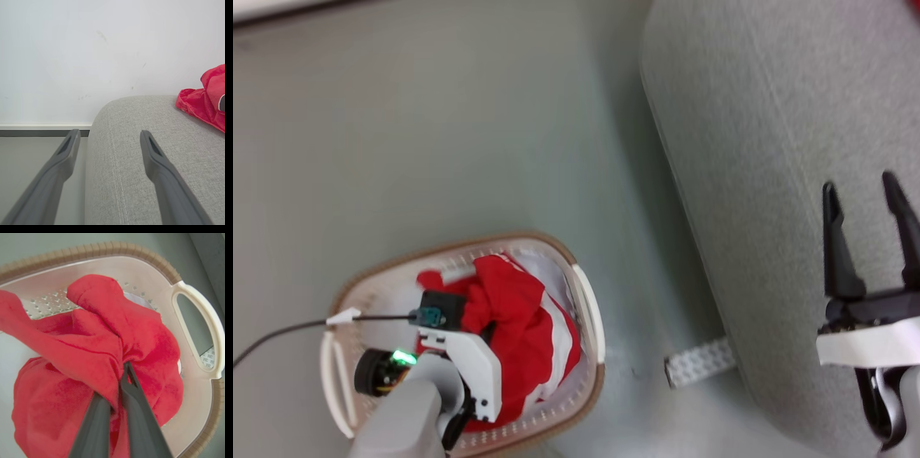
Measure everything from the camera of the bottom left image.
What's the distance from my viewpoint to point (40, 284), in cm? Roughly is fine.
16 centimetres
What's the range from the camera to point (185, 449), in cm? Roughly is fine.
15 centimetres
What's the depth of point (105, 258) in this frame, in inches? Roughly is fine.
6 inches
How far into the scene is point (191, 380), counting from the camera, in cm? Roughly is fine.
19 centimetres
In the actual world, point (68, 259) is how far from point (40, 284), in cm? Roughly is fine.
4 centimetres
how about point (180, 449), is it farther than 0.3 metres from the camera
No
